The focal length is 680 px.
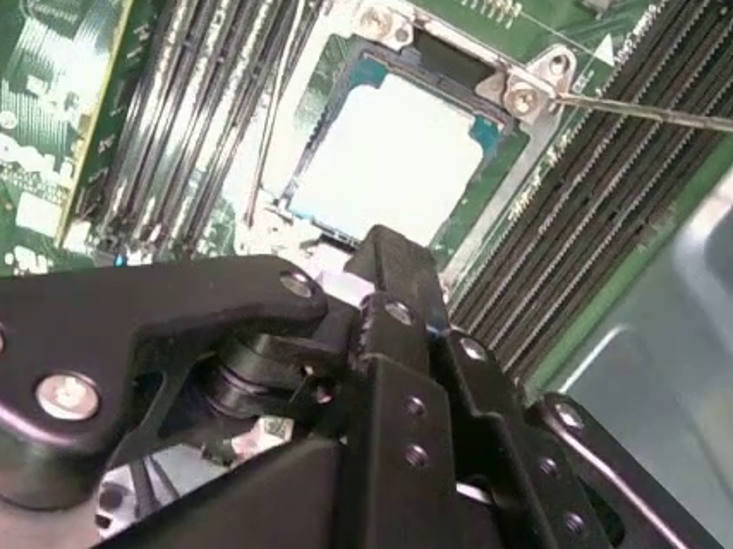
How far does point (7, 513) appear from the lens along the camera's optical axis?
6.3 centimetres

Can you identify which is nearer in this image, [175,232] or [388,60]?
[388,60]

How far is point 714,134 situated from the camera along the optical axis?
8.02 inches

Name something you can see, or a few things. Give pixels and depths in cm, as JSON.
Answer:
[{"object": "cpu", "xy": [390, 162], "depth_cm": 20.3}]

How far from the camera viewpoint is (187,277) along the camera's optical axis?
99mm

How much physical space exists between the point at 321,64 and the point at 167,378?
0.127 meters

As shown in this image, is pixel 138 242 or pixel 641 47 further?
pixel 138 242

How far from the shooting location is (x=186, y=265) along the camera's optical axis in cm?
10.2

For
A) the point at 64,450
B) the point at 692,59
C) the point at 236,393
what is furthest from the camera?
the point at 692,59

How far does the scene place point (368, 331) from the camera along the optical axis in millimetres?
111

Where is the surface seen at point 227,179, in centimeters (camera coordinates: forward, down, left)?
(21.4, -3.0, 4.4)

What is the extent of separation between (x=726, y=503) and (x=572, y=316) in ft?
0.282

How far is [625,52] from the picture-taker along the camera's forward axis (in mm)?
195

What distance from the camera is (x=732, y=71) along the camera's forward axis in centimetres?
19.4

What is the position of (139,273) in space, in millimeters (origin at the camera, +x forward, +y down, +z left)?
(93, 0, 31)

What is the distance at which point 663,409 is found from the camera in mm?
195

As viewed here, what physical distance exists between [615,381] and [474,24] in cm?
11.9

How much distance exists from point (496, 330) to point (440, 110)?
8.2cm
